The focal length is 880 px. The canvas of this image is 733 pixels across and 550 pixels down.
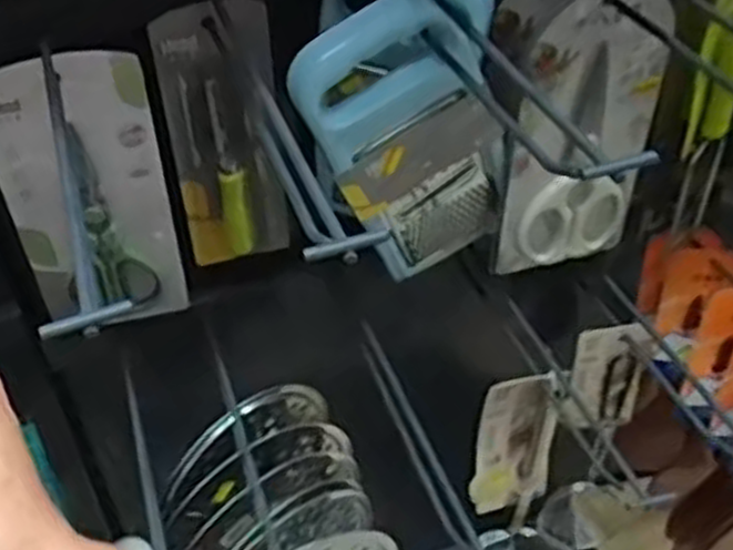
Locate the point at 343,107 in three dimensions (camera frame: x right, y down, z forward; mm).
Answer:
(-16, -117, 610)

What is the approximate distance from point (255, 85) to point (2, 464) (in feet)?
1.373

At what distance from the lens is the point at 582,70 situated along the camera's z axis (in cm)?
66.5

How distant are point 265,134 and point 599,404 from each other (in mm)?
467

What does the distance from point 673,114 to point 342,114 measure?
0.302 m

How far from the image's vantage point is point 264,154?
728 mm

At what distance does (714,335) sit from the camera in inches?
38.26

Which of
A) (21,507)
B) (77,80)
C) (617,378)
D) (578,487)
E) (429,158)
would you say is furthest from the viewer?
(578,487)

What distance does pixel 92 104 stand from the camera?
60.9cm

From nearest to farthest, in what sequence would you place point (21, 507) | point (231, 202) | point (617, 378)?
point (21, 507) < point (231, 202) < point (617, 378)

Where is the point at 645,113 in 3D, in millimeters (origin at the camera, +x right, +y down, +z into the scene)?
(225, -133, 743)

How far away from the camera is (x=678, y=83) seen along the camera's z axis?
0.705 m

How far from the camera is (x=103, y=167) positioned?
2.124 feet

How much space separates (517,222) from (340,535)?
11.81 inches

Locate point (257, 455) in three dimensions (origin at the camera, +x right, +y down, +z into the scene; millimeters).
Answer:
(-104, 168, 843)

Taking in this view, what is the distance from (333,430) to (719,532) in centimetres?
53.8

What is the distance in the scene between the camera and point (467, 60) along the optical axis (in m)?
0.574

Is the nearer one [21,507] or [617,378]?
[21,507]

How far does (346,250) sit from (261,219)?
40.1 cm

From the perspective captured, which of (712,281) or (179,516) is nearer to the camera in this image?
(179,516)

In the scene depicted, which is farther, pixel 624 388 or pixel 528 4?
pixel 624 388

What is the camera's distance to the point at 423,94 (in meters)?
0.620

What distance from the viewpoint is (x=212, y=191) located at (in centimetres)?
74.9
